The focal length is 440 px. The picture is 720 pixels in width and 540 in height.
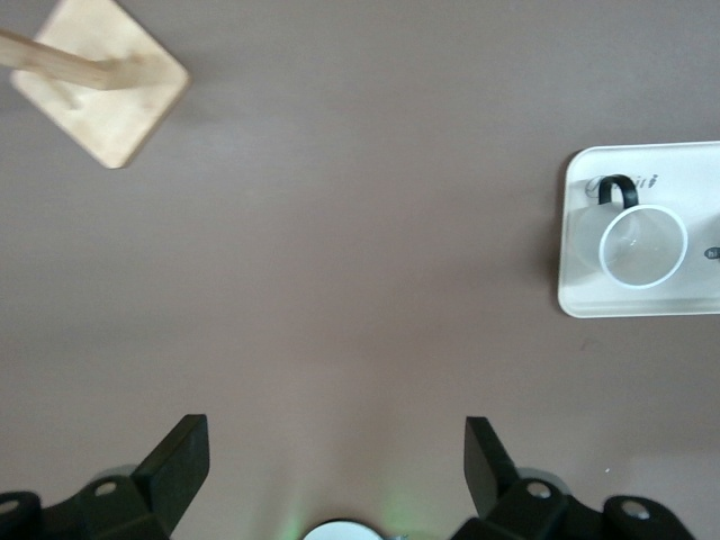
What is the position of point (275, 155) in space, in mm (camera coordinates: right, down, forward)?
(-113, -152, 556)

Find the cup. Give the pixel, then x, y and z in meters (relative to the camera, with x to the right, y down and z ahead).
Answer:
(642,245), at (0.356, -0.037, 0.552)

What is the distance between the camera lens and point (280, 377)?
634mm

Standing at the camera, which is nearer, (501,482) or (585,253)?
(501,482)

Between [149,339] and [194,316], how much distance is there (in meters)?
0.08

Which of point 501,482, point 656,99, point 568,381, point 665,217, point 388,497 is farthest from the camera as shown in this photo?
point 388,497

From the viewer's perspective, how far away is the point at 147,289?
60.9cm

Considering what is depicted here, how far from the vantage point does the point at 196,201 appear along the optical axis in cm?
57.5

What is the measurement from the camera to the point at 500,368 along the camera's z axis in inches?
24.30

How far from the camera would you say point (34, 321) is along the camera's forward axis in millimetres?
628

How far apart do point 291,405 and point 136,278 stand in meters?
0.29

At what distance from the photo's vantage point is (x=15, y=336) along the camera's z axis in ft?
2.09

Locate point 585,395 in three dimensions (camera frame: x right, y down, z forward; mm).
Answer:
(319, 174, 623)

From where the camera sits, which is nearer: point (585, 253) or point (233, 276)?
point (585, 253)

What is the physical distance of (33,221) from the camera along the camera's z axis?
1.938 feet

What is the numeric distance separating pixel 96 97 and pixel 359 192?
34.8 centimetres

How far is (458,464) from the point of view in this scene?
659mm

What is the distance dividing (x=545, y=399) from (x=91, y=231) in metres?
0.68
